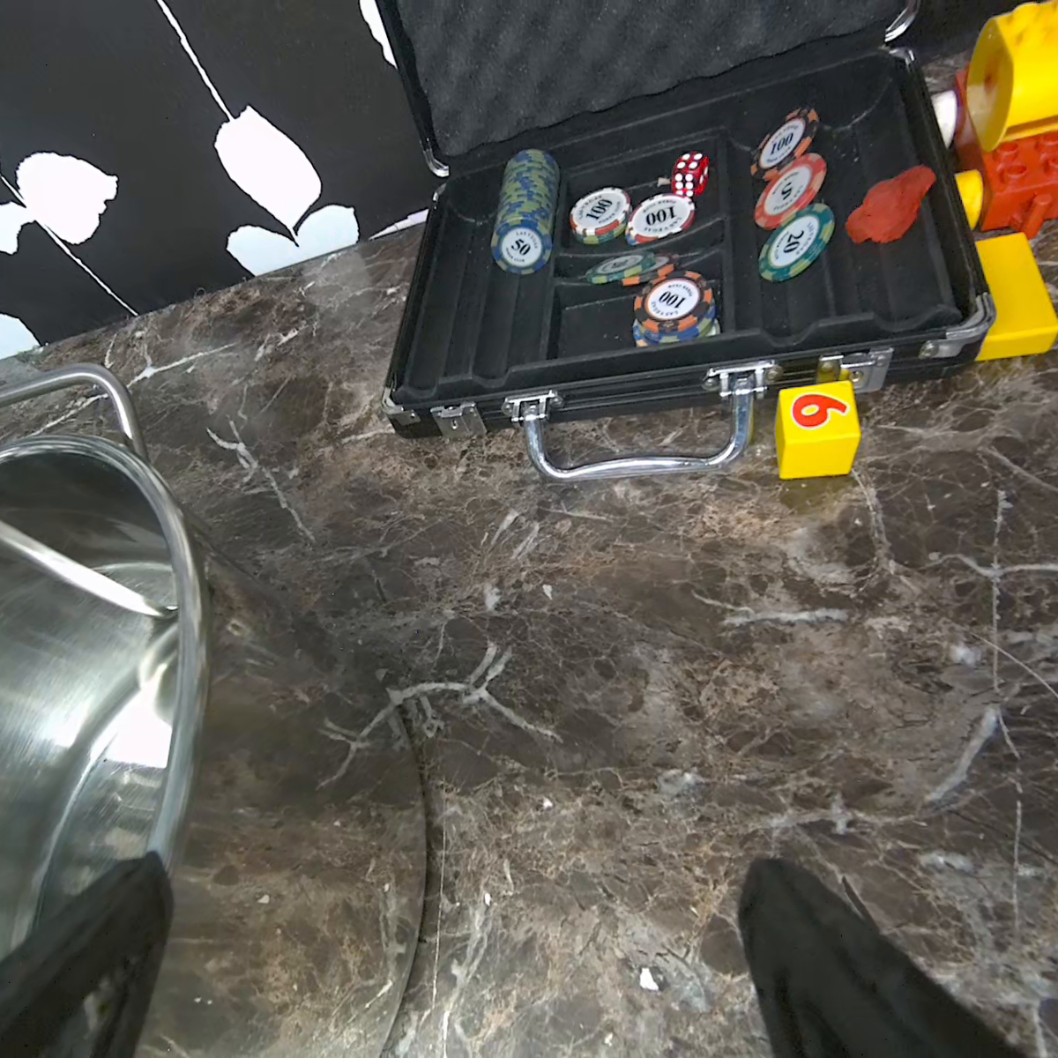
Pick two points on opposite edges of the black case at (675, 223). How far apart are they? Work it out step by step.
Physical size ≈ 29.8 cm
Opposite edges: (425, 225), (965, 221)
Apparent size = sqrt((965 - 425)^2 + (225 - 221)^2) = 540 px
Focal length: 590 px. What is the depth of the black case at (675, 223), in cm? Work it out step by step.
Depth = focal length * physical size / apparent size = 590 * 29.8 / 540 = 32.6 cm
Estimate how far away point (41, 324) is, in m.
0.676
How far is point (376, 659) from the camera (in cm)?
31.3
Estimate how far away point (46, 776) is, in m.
0.321
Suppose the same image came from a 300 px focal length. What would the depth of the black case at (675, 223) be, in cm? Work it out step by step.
Depth = focal length * physical size / apparent size = 300 * 29.8 / 540 = 16.6 cm
